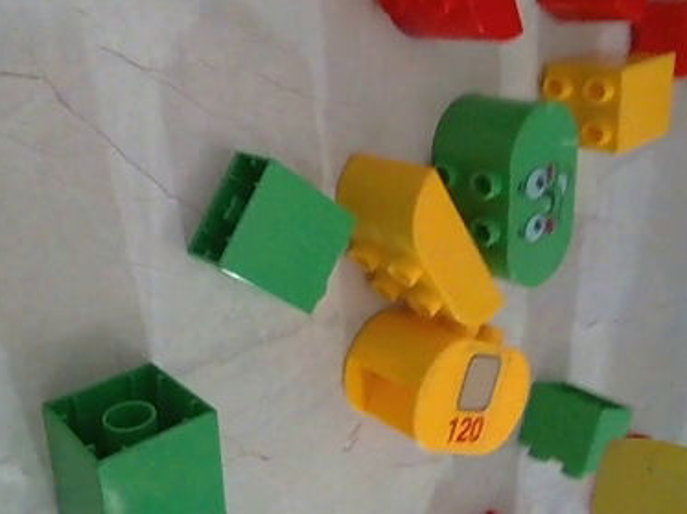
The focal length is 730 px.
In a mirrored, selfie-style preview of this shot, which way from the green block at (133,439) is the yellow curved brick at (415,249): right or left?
Left

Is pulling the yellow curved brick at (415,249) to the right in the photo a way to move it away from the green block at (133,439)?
Yes

